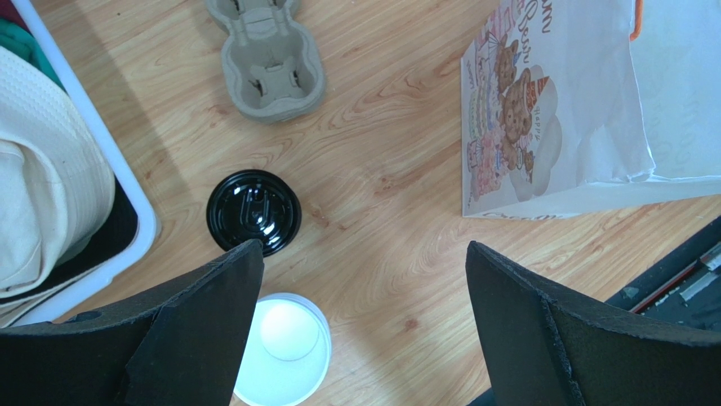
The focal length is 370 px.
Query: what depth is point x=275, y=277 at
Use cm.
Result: 43.4
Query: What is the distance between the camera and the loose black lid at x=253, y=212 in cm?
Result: 36.7
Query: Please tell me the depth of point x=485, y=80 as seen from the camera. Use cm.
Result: 38.1
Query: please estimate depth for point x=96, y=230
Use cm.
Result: 39.5
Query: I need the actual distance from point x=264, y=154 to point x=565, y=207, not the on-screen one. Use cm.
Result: 33.2
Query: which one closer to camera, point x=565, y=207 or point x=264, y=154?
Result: point x=565, y=207
